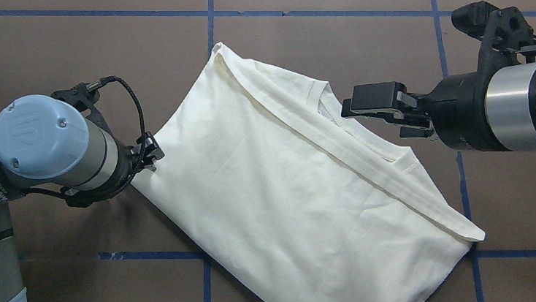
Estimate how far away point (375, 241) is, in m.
0.754
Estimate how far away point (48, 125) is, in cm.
46.2
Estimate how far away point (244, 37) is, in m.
0.886
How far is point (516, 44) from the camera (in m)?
0.475
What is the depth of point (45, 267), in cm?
74.7
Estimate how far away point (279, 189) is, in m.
0.780
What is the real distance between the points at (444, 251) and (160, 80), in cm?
50.6
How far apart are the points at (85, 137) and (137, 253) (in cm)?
33.0
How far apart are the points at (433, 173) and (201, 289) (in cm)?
39.7
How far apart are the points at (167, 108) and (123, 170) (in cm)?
22.5
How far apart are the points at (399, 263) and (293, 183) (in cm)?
18.6
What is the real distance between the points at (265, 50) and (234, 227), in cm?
29.7
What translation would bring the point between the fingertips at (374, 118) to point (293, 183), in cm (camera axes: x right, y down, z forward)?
-7.2, 11.5, 17.8
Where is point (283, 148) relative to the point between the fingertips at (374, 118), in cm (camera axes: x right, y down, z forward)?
-8.4, 6.4, 19.9
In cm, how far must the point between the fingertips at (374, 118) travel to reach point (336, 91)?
23.9
